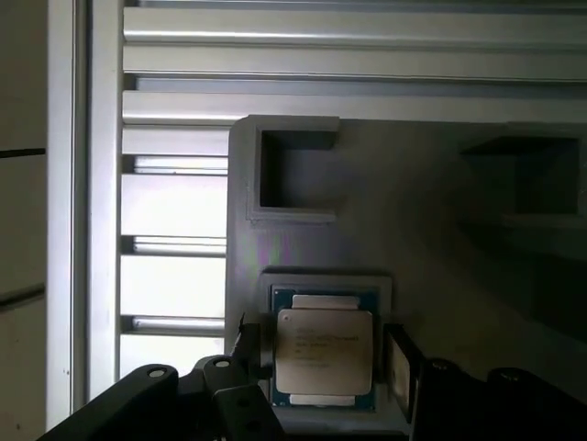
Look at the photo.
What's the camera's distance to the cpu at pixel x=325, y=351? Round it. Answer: The camera is 6 in from the cpu at pixel x=325, y=351.
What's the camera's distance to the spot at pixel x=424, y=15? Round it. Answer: The camera is 7 in from the spot at pixel x=424, y=15.
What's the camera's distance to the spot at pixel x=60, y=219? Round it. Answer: The camera is 7 in from the spot at pixel x=60, y=219.
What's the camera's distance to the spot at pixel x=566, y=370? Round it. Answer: The camera is 7 in from the spot at pixel x=566, y=370.
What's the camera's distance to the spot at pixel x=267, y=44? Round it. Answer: The camera is 7 in from the spot at pixel x=267, y=44.
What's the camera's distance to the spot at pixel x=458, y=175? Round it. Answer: The camera is 7 in from the spot at pixel x=458, y=175.
